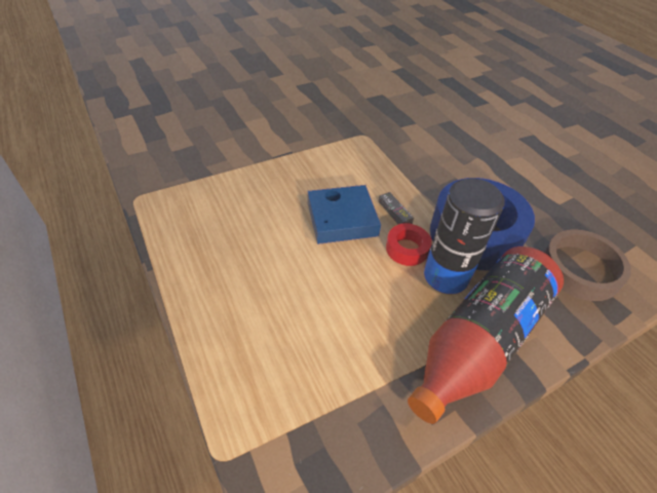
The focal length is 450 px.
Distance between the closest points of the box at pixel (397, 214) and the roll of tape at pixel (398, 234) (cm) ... 0.8
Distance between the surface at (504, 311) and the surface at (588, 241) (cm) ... 22.3
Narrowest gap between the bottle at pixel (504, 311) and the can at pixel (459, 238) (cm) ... 1.2
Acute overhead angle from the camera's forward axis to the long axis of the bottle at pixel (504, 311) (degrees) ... 40
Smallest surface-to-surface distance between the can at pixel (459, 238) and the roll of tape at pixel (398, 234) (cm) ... 0.7
